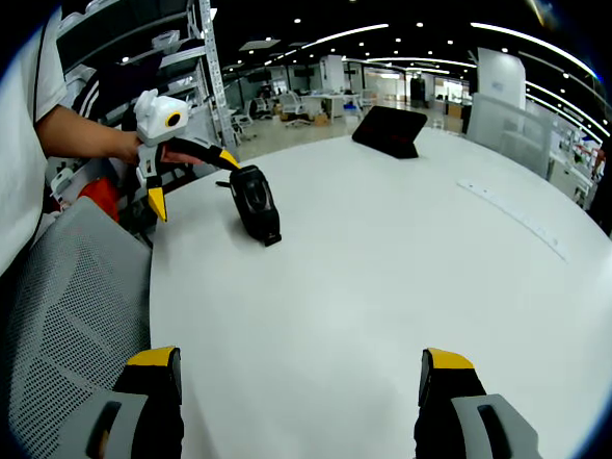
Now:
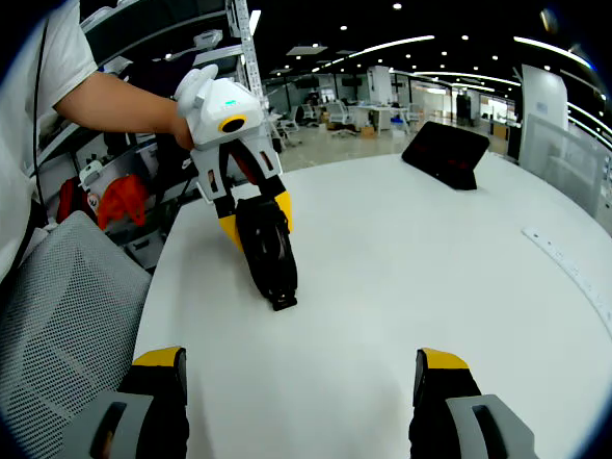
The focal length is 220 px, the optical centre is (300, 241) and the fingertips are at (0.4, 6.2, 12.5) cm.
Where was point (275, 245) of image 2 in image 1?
[263, 196]
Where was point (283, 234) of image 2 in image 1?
[268, 190]
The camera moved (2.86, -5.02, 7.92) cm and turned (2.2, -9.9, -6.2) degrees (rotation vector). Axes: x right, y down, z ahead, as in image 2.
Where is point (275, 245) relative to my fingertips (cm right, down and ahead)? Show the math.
Same point in image 1: (263, 196)
Lens distortion: small
Corrected for the turn = (263, 196) rotated by (-2.2, 9.9, 6.2) degrees = (306, 204)
Shift in y = 204 - 245 = -41 px
Pixels from centre = 204 - 241 = -37 px
Depth = (focal length * move down - pixels from centre * move ahead) / shift = (220 * (-5.02) - (-37) * 7.92) / (-41) = (-1104.4 - (-293.04)) / (-41) = -811.36 / (-41) = 19.8 cm
Right of the camera = (x - centre x) * depth / focal length = (275 - 300) * 19.8 / 220 = -2.2 cm
Down from the camera = (y - centre y) * depth / focal length = (245 - 241) * 19.8 / 220 = 0.4 cm
From the fingertips = (right, down, depth) - fingertips = (-2.2, 0.4, 19.8) - (0.4, 6.2, 12.5) = (-2.6, -5.8, 7.3) cm
Between the fingers? no
